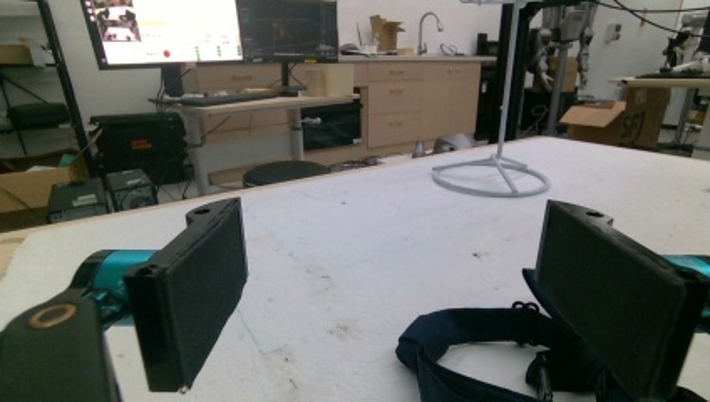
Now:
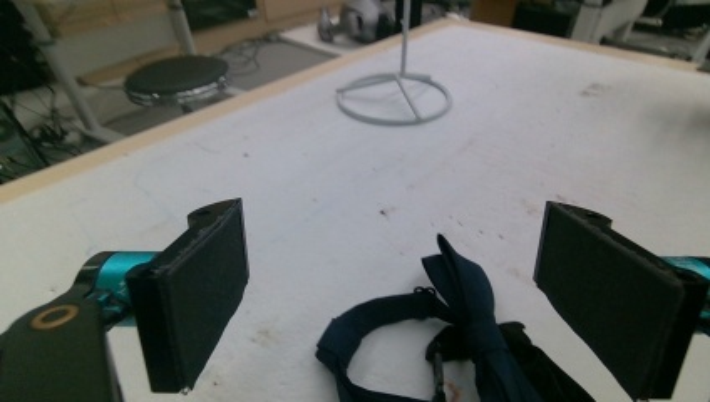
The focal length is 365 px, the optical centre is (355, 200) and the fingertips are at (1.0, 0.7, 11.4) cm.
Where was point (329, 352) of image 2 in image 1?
[412, 342]
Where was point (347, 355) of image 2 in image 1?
[433, 354]
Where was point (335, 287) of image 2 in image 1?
[422, 304]
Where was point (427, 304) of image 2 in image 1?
[529, 322]
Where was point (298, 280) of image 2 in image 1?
[383, 293]
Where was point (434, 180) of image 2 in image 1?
[532, 237]
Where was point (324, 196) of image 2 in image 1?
[415, 237]
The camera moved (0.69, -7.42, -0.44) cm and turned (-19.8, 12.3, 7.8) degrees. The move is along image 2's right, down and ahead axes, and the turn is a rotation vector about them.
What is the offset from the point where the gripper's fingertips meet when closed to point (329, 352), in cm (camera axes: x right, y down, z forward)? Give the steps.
Same point in image 1: (412, 342)
Lens distortion: small
Without the rotation = (412, 342) rotated by (19.8, -12.3, -7.8) degrees = (341, 205)
Parallax in y = 205 - 352 = -147 px
Pixels from centre = 205 - 200 = 5 px
Depth = (focal length * move down - pixels from centre * move ahead) / parallax = (365 * (-7.42) - 5 * (-0.44)) / (-147) = (-2708.3 - (-2.2)) / (-147) = -2706.1 / (-147) = 18.4 cm
Right of the camera = (x - centre x) * depth / focal length = (329 - 355) * 18.4 / 365 = -1.3 cm
Down from the camera = (y - centre y) * depth / focal length = (352 - 200) * 18.4 / 365 = 7.7 cm
Offset = (right, down, depth) - fingertips = (-1.3, 7.7, 18.4) - (1.0, 0.7, 11.4) = (-2.3, 7.0, 7.0) cm
Is that point where the fingertips would close? no
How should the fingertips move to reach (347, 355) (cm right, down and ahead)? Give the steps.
Same point in image 1: (433, 354)
Lens distortion: small
Without the rotation = (433, 354) rotated by (19.8, -12.3, -7.8) degrees = (360, 212)
Parallax in y = 212 - 355 = -143 px
Pixels from centre = 212 - 200 = 12 px
Depth = (focal length * move down - pixels from centre * move ahead) / parallax = (365 * (-7.42) - 12 * (-0.44)) / (-143) = (-2708.3 - (-5.28)) / (-143) = -2703.02 / (-143) = 18.9 cm
Right of the camera = (x - centre x) * depth / focal length = (347 - 355) * 18.9 / 365 = -0.4 cm
Down from the camera = (y - centre y) * depth / focal length = (355 - 200) * 18.9 / 365 = 8.0 cm
Offset = (right, down, depth) - fingertips = (-0.4, 8.0, 18.9) - (1.0, 0.7, 11.4) = (-1.4, 7.3, 7.5) cm
Is that point where the fingertips would close? no
